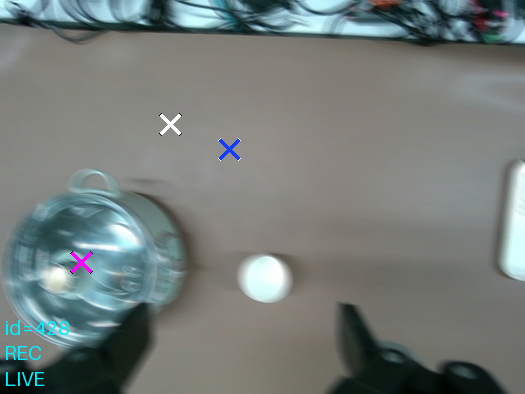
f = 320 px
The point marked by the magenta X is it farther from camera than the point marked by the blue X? no
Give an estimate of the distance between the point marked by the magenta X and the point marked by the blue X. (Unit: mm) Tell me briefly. Approximately 313 mm.
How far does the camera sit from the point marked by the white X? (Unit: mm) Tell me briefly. About 619 mm from the camera.
